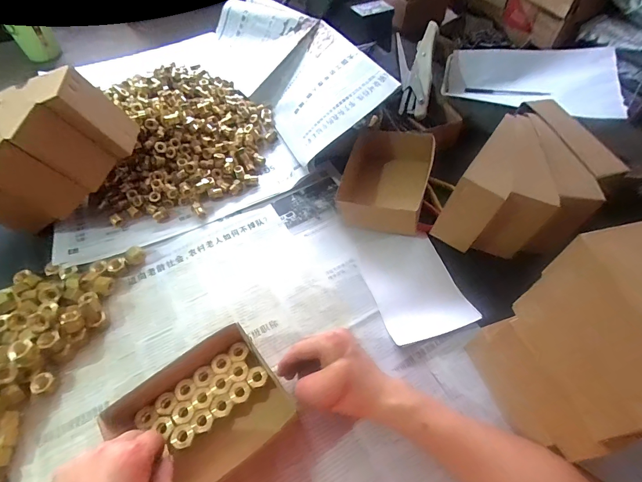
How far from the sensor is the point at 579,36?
1.42m

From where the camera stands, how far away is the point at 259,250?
1.737 ft

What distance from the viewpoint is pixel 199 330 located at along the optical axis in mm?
448

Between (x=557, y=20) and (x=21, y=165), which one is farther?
(x=557, y=20)

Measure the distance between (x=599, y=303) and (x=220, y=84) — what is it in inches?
27.49

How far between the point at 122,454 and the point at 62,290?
28.3cm

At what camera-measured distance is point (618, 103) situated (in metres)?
0.55

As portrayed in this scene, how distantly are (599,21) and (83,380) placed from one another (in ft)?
6.06

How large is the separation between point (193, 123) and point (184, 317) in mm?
338

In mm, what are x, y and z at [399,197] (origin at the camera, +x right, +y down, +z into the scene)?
(116, -64, 545)

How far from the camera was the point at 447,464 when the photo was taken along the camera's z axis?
13.36 inches

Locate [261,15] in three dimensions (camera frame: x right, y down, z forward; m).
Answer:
(-0.122, -0.460, 0.751)

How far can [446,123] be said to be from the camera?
63.9 cm

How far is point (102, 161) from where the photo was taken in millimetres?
514

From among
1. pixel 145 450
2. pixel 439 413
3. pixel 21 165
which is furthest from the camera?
pixel 21 165

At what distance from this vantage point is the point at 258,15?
0.75m

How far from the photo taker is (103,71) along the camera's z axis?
788 millimetres

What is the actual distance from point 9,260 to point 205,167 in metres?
0.39

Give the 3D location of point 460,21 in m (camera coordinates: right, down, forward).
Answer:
(0.299, -0.472, 0.789)

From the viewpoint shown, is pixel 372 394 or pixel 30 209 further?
pixel 30 209

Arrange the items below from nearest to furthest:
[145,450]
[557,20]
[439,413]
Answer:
[145,450] → [439,413] → [557,20]

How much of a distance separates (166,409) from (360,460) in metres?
0.21

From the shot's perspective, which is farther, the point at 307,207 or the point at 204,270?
the point at 307,207
